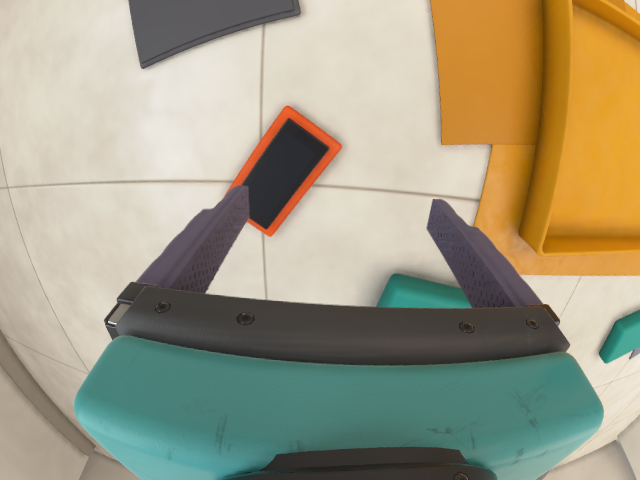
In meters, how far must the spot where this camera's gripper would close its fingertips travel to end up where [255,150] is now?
0.20

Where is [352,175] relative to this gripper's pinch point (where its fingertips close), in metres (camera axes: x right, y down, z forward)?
(0.027, -0.059, 0.167)

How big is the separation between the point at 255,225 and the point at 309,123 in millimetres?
154

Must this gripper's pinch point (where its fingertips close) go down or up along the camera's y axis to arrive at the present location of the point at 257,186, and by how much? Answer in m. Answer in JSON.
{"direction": "up", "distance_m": 0.044}

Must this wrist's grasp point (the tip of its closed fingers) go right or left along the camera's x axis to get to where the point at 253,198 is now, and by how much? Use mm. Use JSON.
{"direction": "left", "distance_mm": 99}

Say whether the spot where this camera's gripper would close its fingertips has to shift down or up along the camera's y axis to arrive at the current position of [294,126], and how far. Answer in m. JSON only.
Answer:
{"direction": "up", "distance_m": 0.109}

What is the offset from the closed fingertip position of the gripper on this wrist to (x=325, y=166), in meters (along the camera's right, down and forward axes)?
(-0.007, -0.067, 0.154)

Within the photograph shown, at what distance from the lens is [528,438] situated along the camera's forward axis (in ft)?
0.14

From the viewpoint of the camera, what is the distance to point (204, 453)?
41 mm

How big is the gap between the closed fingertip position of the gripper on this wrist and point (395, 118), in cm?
19.6

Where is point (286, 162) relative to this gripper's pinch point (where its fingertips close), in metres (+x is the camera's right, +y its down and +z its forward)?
(-0.055, -0.071, 0.147)

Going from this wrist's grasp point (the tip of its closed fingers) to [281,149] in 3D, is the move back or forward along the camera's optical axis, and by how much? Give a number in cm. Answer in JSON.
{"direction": "forward", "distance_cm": 13.9}

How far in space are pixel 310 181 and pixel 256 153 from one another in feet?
0.25

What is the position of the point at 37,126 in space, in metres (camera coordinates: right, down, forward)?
(-0.499, -0.200, 0.336)

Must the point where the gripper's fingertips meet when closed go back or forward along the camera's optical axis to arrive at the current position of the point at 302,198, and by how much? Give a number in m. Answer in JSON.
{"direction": "forward", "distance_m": 0.185}

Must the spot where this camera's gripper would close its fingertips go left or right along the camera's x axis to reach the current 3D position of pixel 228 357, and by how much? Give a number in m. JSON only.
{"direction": "left", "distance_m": 0.034}

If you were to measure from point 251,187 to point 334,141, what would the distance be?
118 mm

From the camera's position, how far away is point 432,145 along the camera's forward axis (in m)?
0.35

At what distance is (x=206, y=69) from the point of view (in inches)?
12.33

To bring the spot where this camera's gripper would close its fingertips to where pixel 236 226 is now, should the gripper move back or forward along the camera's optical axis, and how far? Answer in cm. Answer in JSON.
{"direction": "back", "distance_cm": 2.8}
